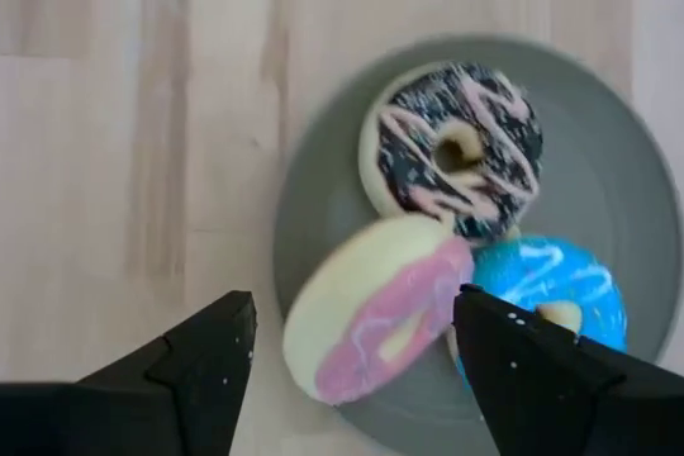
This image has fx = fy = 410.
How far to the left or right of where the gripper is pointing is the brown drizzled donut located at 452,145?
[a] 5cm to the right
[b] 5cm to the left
[a] 5cm to the right
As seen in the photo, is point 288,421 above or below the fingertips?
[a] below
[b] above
[a] below
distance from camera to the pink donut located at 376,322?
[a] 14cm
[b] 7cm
[a] 14cm
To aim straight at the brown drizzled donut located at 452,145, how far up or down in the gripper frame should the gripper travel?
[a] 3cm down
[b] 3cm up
[b] 3cm up
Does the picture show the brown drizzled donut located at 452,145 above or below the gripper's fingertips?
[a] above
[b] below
[a] above
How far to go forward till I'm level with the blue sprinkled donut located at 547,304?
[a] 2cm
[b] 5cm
[b] 5cm
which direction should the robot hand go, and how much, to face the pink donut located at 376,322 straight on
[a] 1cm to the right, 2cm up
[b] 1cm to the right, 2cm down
[b] 1cm to the right, 2cm down
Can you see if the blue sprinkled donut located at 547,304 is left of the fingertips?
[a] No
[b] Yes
[a] No
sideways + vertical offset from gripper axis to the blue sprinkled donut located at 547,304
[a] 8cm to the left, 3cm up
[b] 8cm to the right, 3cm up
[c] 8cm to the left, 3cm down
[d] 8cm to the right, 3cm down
[d] 8cm to the right, 3cm down
